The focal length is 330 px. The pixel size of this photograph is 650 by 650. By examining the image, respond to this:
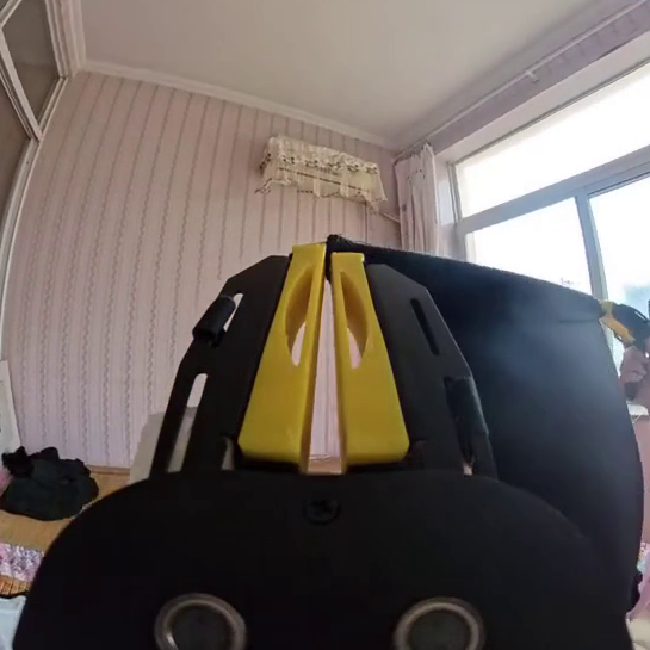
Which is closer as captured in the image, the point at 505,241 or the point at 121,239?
the point at 121,239

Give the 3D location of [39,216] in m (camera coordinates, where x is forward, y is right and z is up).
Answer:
(1.494, -1.705, 0.527)

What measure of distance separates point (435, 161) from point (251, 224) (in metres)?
1.679

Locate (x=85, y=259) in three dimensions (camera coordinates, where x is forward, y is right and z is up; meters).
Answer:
(1.634, -1.390, 0.303)

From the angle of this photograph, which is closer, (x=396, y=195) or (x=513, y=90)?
(x=513, y=90)

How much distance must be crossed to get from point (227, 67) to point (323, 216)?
1.270m

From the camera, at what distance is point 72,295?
1.600 m

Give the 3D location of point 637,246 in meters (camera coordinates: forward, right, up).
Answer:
(1.413, 1.842, 0.340)

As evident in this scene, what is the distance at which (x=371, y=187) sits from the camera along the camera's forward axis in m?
2.423

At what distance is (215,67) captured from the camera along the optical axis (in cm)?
170.2

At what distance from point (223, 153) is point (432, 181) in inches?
63.90

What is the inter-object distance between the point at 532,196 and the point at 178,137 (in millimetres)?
2519

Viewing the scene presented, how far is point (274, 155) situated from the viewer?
80.21 inches

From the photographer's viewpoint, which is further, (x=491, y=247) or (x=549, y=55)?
(x=491, y=247)

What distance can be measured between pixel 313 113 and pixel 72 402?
2.608 m

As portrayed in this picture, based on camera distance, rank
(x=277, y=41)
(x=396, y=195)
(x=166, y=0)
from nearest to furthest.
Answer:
(x=166, y=0), (x=277, y=41), (x=396, y=195)

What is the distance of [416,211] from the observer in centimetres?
253.9

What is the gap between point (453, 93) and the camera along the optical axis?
1.986m

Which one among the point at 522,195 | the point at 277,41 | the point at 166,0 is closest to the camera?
the point at 166,0

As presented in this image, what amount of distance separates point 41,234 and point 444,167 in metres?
3.073

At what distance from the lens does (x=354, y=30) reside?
4.695ft

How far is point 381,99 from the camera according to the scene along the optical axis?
2.104m

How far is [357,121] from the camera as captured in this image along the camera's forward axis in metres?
2.398
